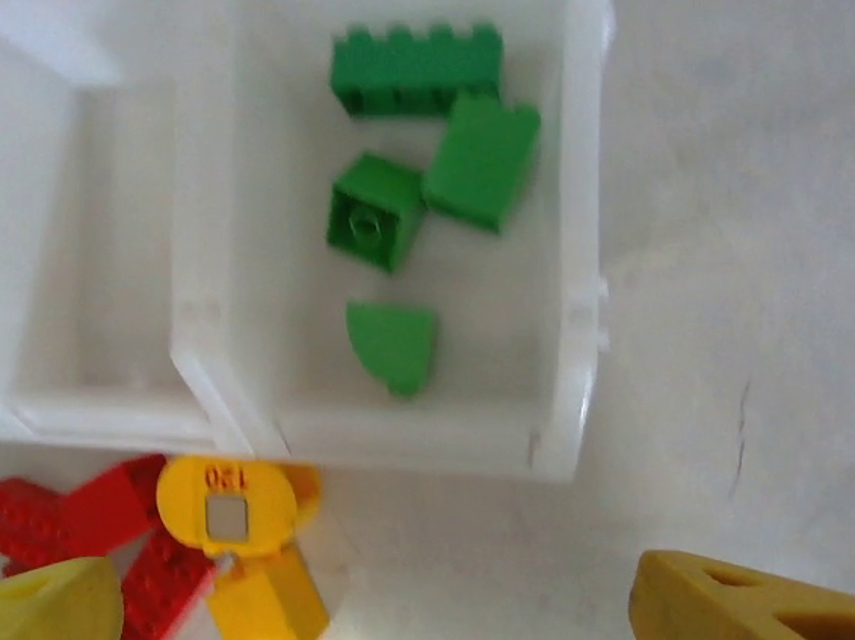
Input: Taking the green lego at <399, 74> as reference, does the yellow lego at <266, 604> lie to the right or left of it in the picture?
A. right
B. left
Output: B
Input: Does the width of the green lego at <399, 74> exceed 3 inches?
A. Yes
B. No
Output: B
Input: How should the green lego at <399, 74> be displaced, using the camera's left/right, up/down and forward/back directions, so that it sits where the green brick at <376, 215> is?
A. 0.3 inches to the left, 1.9 inches up and 0.5 inches forward
B. 0.3 inches to the left, 1.9 inches down and 0.5 inches forward
Output: B
Input: When the green brick at <376, 215> is moved to the yellow lego at <266, 604>, is the motion up or down in the image?
A. down
B. up
Output: A
